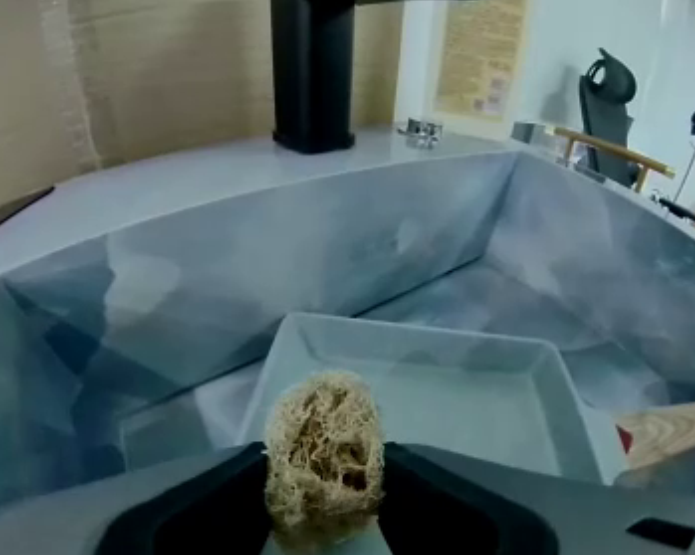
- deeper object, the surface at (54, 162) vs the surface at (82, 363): the surface at (54, 162)
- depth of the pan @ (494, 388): 20.5 centimeters
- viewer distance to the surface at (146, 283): 13.4 centimeters
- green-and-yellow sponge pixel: not in frame
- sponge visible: yes
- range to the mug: mug not found
